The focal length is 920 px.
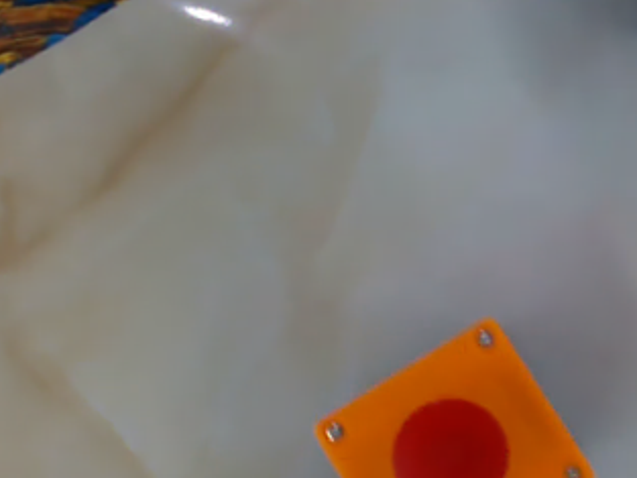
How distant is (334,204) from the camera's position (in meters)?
0.410

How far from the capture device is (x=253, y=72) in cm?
42.5

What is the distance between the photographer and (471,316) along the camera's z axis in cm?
39.2

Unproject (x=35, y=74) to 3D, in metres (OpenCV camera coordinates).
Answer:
(-0.127, -0.074, 0.443)

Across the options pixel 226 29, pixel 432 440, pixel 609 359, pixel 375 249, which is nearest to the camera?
pixel 432 440

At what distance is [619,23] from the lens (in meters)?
0.398

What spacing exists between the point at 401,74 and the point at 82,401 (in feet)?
0.665

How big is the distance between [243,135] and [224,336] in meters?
0.090

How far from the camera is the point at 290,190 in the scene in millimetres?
414

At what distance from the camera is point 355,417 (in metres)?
0.332

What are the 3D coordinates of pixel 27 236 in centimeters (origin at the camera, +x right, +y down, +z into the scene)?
(-13.0, 0.0, 43.3)

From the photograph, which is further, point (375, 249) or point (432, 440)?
point (375, 249)

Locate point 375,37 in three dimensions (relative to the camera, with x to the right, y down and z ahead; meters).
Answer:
(0.026, -0.090, 0.417)

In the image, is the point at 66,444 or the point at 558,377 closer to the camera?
the point at 558,377

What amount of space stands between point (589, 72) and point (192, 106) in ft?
0.582

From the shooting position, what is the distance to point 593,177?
0.391 meters

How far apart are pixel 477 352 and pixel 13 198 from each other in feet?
0.756

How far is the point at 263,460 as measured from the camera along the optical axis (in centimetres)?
40.0

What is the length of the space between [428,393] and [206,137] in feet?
0.545

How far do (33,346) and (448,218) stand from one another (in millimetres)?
194

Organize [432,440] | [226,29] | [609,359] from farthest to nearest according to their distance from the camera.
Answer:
1. [226,29]
2. [609,359]
3. [432,440]

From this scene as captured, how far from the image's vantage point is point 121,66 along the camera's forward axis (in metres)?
0.436

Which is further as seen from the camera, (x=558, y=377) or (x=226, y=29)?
(x=226, y=29)
